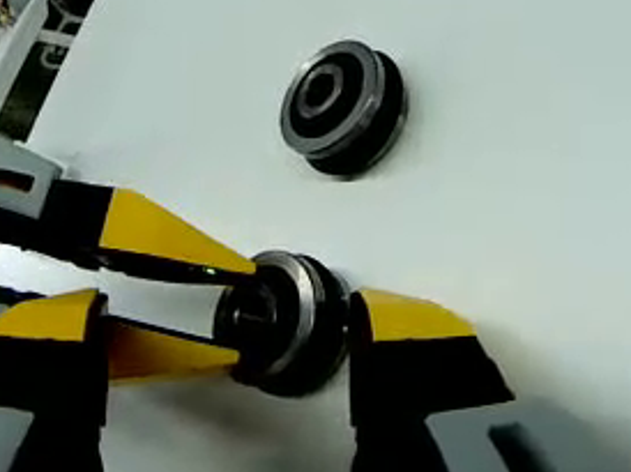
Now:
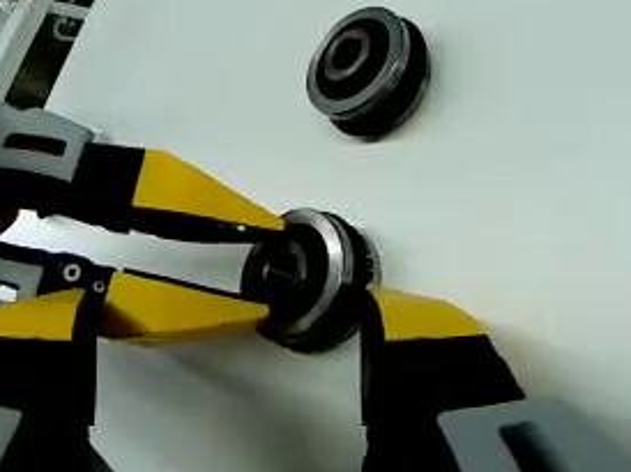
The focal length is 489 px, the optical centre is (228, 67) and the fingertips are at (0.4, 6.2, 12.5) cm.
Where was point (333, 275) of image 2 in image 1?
[305, 318]
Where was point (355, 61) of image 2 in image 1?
[329, 97]
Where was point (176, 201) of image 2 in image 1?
[143, 242]
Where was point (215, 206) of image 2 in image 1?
[184, 248]
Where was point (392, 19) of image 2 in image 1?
[367, 53]
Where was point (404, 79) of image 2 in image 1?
[379, 115]
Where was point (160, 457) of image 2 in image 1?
out of view
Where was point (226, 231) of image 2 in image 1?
[196, 273]
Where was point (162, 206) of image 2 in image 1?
[129, 247]
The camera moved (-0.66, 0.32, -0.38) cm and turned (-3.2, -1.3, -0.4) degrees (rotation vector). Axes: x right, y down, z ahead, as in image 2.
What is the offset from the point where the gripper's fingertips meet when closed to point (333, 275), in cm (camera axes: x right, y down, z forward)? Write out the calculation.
Match in image 1: (305, 318)
Lens distortion: too large to triangulate
Depth ≈ 12.1 cm
Right of the camera ≈ 2.8 cm
Down from the camera ≈ 5.6 cm
From the fingertips = (right, down, depth) − fingertips = (2.8, 5.6, 12.1) − (0.4, 6.2, 12.5) = (2.4, -0.6, -0.4) cm
Between the fingers? maybe
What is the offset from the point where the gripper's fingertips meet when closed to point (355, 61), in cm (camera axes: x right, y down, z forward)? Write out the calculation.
Match in image 1: (329, 97)
Lens distortion: too large to triangulate
Depth ≈ 16.1 cm
Right of the camera = (x − centre x) × depth ÷ focal length = (355 − 228) × 16.1 ÷ 489 = 4.2 cm
Down from the camera = (y − centre y) × depth ÷ focal length = (61 − 67) × 16.1 ÷ 489 = -0.2 cm
From the fingertips = (right, down, depth) − fingertips = (4.2, -0.2, 16.1) − (0.4, 6.2, 12.5) = (3.8, -6.4, 3.6) cm
Between the fingers? no
